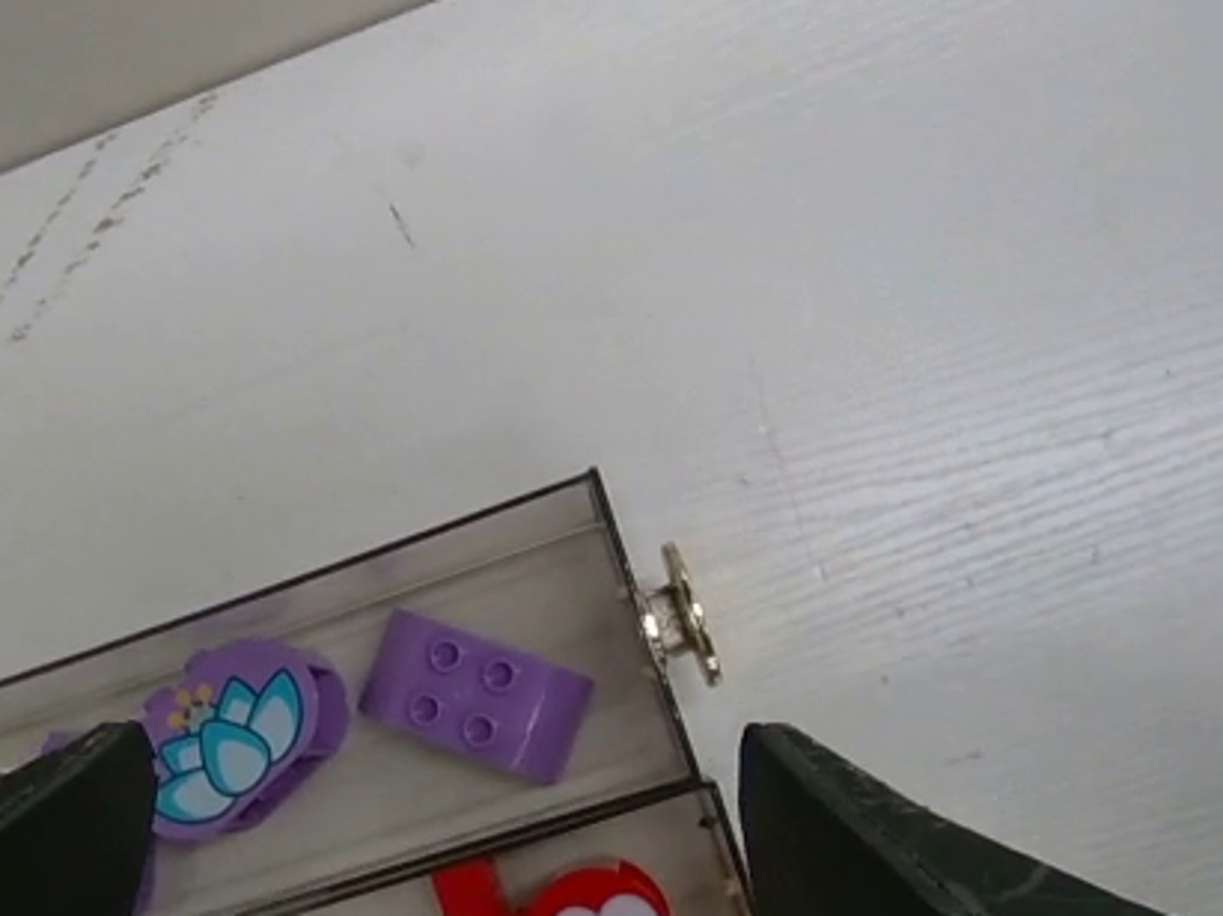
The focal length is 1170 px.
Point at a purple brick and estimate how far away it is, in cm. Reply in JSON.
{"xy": [474, 694], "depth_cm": 32.2}
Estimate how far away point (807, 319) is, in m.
0.340
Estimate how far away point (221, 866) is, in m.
0.350
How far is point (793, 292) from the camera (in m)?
0.341
